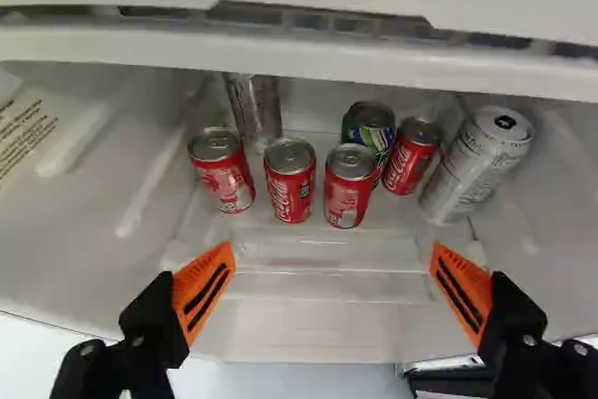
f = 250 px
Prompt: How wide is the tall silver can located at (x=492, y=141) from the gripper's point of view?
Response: ~6.4 centimeters

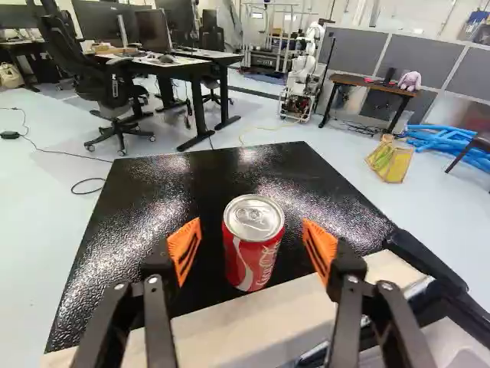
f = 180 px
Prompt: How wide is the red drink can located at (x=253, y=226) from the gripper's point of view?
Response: ~5.0 centimeters

